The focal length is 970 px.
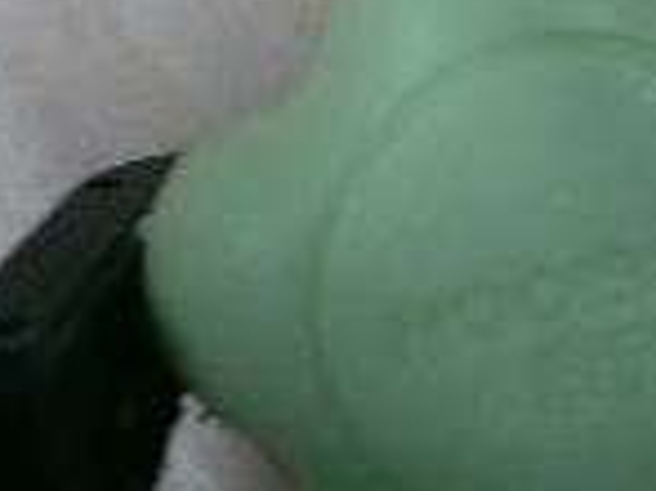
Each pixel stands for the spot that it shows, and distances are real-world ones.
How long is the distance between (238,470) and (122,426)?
0.119 ft

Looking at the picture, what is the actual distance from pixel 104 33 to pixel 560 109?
5.9 cm

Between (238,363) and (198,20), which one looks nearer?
(238,363)

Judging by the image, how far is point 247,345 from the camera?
0.234 ft

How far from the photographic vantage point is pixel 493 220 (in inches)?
2.53

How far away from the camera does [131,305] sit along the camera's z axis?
0.078 meters

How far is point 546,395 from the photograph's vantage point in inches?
2.63

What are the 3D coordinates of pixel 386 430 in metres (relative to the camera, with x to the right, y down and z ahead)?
(0.004, 0.013, 0.069)

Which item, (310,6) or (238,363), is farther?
(310,6)

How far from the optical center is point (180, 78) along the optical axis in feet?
0.344

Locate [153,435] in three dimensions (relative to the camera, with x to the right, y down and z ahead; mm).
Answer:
(-14, 15, 84)

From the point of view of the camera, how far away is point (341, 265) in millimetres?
66

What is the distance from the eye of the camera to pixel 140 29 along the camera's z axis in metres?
0.104

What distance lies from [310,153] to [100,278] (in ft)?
0.063

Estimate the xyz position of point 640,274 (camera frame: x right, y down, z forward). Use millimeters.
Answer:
(21, 2, 64)

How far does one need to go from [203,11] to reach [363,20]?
4.0 centimetres

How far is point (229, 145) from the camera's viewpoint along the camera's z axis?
0.241 ft

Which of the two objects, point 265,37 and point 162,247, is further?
point 265,37

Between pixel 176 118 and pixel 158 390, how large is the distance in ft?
0.110

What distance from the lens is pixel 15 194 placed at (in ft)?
0.355
